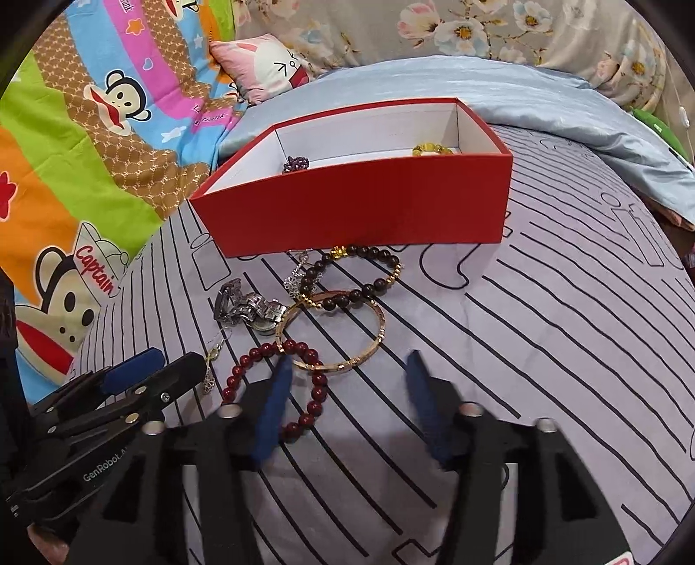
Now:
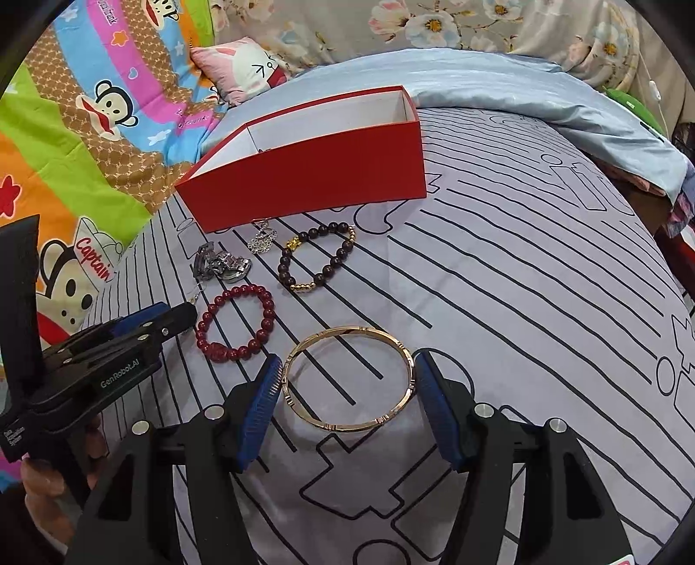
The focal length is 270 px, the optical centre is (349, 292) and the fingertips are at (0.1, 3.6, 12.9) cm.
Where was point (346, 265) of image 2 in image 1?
[417, 330]
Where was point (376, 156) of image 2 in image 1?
[455, 190]
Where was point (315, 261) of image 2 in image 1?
[376, 320]
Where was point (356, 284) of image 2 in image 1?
[433, 357]
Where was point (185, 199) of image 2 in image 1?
[201, 215]
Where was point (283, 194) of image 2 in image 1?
[327, 222]
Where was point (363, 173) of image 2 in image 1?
[436, 208]
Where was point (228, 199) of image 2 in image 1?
[258, 222]
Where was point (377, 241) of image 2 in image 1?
[453, 299]
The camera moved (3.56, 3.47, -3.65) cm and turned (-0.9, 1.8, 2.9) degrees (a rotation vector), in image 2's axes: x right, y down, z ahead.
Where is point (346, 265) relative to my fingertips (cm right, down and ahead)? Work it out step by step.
Match in image 1: (417, 330)
Lens distortion: small
Corrected for the turn = (417, 330) rotated by (0.9, -1.8, -2.9) degrees = (410, 322)
Disparity in x = 410 - 346 = 64 px
Pixels from centre = 410 - 349 = 61 px
Depth = (focal length · move right - pixels from centre · move ahead) / disparity = (270 · 3.56 - 61 · (-3.65)) / 64 = (961.2 - (-222.65)) / 64 = 1183.85 / 64 = 18.5 cm
Right of the camera = (x - centre x) · depth / focal length = (346 - 349) · 18.5 / 270 = -0.2 cm
Down from the camera = (y - centre y) · depth / focal length = (265 - 292) · 18.5 / 270 = -1.9 cm
From the fingertips = (right, down, depth) - fingertips = (-0.2, -1.9, 18.5) - (0.1, 3.6, 12.9) = (-0.3, -5.5, 5.6) cm
Between the fingers? no
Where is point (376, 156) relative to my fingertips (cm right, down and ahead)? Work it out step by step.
Match in image 1: (455, 190)
Lens distortion: too large to triangulate
Depth by eye ≈ 17.8 cm
Right of the camera ≈ 2.0 cm
Down from the camera ≈ -9.9 cm
From the fingertips = (right, down, depth) - fingertips = (2.0, -9.9, 17.8) - (0.1, 3.6, 12.9) = (1.9, -13.5, 4.9) cm
Between the fingers? no
